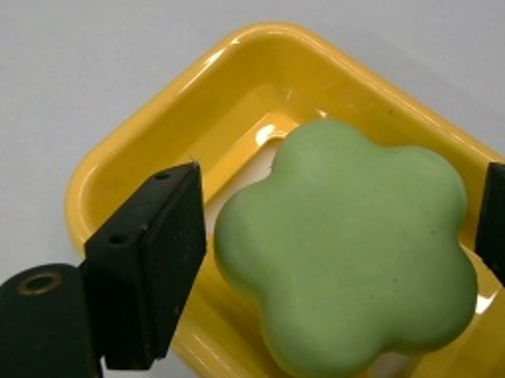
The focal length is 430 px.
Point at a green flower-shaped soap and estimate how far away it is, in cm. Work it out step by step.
Location: (337, 250)
Endpoints: (232, 282), (463, 205)
Apparent size = sqrt((463 - 232)^2 + (282 - 205)^2) = 243 px
Physical size: about 5.8 cm
Depth = focal length * physical size / apparent size = 430 * 5.8 / 243 = 10.3 cm
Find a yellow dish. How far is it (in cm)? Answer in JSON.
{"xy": [274, 80], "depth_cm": 14.8}
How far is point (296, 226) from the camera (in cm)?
9.9
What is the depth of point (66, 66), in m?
0.173
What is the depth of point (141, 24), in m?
0.182
